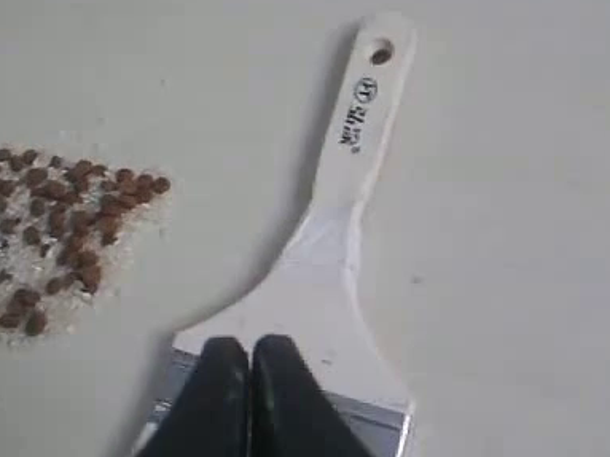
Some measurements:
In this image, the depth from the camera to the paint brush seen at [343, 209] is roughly 12.4in.
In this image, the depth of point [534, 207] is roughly 11.8in.
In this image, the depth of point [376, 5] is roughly 14.2in.
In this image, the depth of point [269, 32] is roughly 14.6in.
